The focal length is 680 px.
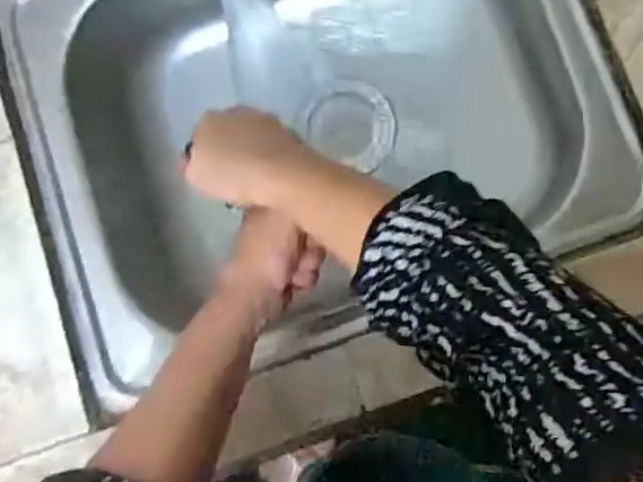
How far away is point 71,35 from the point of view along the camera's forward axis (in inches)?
24.87

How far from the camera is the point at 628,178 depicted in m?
0.52

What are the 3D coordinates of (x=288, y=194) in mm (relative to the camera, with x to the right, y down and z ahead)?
(-20, -38, 534)

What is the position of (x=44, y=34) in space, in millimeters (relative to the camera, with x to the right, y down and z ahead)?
(-234, -185, 629)

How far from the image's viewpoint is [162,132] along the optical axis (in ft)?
2.30

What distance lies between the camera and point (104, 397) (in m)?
0.60

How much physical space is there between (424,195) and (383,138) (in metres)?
0.33

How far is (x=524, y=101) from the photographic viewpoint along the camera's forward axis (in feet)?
2.12

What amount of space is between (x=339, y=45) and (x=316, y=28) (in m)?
0.03

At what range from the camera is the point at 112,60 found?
0.66 meters

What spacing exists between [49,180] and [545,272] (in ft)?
1.49

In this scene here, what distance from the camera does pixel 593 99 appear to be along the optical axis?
53.2 cm

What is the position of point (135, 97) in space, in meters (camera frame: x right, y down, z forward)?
(-0.170, -0.141, 0.678)

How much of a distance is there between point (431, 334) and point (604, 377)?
0.11m

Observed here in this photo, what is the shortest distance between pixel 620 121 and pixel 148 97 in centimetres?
44.3

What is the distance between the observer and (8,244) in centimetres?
61.6

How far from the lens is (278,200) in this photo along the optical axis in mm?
533
